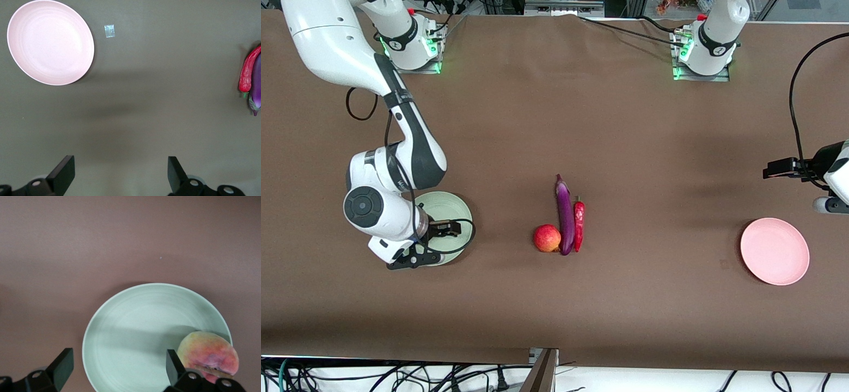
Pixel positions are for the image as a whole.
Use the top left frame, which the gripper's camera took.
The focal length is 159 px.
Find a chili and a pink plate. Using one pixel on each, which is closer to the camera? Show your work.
Chili: pixel (248, 71), depth ≈ 48.8 cm
Pink plate: pixel (51, 41), depth ≈ 39.9 cm
Depths: 39.9 < 48.8
Answer: pink plate
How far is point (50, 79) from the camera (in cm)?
42.2
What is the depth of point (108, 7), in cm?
39.8
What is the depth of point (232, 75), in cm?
50.5
